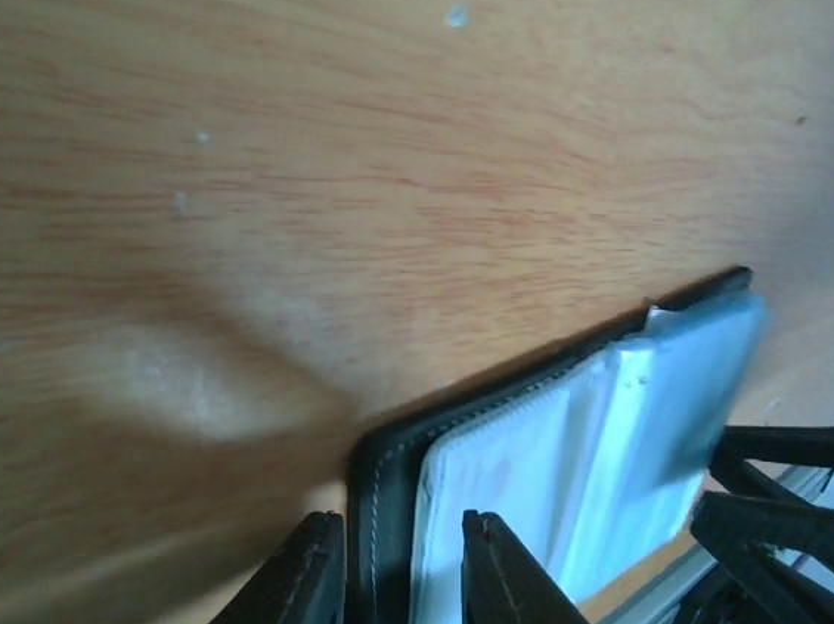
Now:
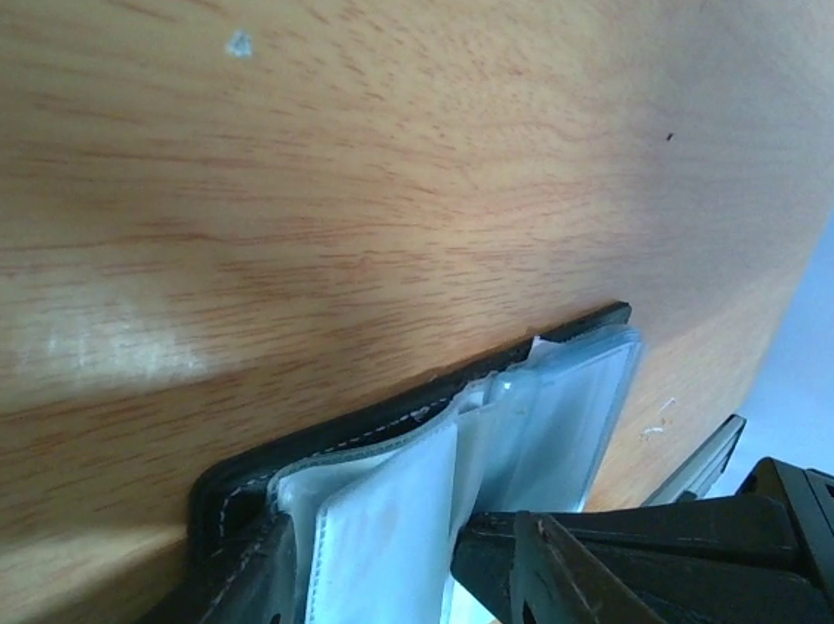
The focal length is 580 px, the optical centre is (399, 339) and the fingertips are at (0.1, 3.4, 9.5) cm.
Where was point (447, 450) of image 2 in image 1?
[560, 414]
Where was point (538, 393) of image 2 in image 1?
[655, 360]
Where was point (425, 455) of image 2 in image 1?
[538, 417]
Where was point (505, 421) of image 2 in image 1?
[624, 389]
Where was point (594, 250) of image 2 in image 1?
[718, 231]
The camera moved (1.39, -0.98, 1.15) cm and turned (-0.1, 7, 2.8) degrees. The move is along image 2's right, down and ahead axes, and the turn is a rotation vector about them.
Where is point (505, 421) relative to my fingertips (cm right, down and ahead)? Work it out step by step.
Match in image 1: (624, 389)
Lens distortion: small
Without the rotation = (624, 389) rotated by (0.1, -7, -2.8) degrees = (548, 377)
Shift in y = 377 - 421 = -44 px
Pixels from centre = 377 - 339 = 38 px
Depth = (focal length * move down - pixels from centre * move ahead) / shift = (580 * (-0.98) - 38 * 1.15) / (-44) = (-568.4 - 43.7) / (-44) = -612.1 / (-44) = 13.9 cm
Right of the camera = (x - centre x) * depth / focal length = (505 - 399) * 13.9 / 580 = 2.5 cm
Down from the camera = (y - centre y) * depth / focal length = (421 - 339) * 13.9 / 580 = 2.0 cm
Offset = (right, down, depth) - fingertips = (2.5, 2.0, 13.9) - (0.1, 3.4, 9.5) = (2.4, -1.4, 4.4) cm
Would the fingertips close on that exact spot? no
